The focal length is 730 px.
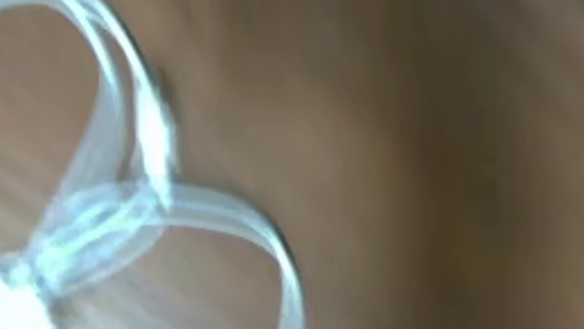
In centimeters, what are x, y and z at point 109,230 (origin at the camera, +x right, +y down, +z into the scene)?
(-6.0, 2.2, 24.8)

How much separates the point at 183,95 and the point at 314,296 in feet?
0.270

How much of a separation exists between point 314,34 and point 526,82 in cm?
8.1

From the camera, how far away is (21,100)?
0.793 feet

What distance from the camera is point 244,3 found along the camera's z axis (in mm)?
250

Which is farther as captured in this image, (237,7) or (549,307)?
(549,307)

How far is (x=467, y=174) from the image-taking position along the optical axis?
0.263 meters

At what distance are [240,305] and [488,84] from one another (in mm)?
118

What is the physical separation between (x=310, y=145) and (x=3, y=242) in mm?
104

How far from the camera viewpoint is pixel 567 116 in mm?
267

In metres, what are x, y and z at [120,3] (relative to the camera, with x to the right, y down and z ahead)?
(-0.057, -0.054, 0.244)

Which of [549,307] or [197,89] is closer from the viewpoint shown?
[197,89]

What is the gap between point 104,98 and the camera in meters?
0.245

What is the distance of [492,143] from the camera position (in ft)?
0.866

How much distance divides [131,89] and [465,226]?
0.126 metres

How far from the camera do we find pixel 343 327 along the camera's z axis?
260 mm

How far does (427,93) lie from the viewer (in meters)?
0.260

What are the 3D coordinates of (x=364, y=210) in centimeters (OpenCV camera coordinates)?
(2.6, 1.6, 25.9)

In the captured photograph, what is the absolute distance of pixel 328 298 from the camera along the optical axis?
259 mm

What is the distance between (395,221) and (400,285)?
2.2cm
